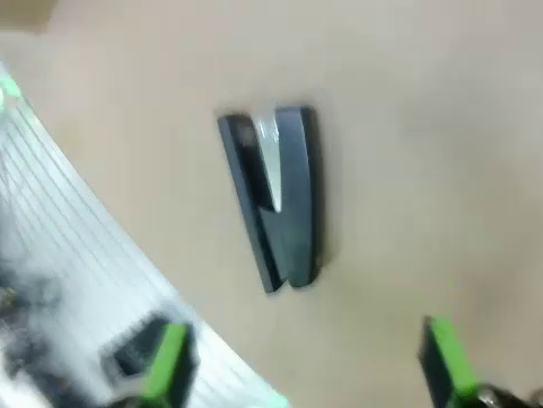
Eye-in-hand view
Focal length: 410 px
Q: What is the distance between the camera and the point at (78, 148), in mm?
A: 348mm
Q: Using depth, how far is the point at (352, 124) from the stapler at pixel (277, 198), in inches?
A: 2.6in
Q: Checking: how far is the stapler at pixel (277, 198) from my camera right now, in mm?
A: 253mm
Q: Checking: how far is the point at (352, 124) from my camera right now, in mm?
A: 246mm
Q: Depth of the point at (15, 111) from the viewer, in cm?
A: 58.5cm
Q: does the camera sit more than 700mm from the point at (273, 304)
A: no
